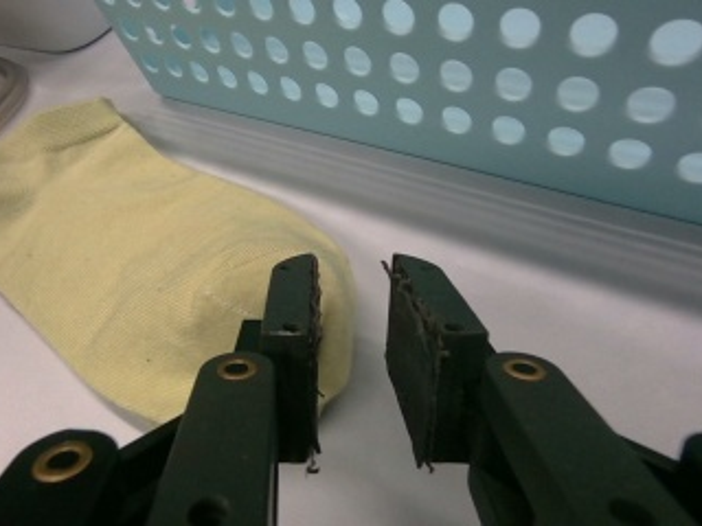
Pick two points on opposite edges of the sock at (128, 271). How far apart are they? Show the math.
True size ≈ 8.2 cm
Endpoints: (72, 368), (190, 168)
Apparent size = sqrt((190 - 72)^2 + (368 - 168)^2) = 232 px
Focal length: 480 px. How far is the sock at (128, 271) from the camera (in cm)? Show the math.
Depth = focal length * true size / apparent size = 480 * 8.2 / 232 = 17.0 cm
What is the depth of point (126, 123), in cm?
20.4
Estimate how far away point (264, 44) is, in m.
0.155
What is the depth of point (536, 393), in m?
0.064
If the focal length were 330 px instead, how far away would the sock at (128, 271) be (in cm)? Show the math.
Depth = focal length * true size / apparent size = 330 * 8.2 / 232 = 11.7 cm
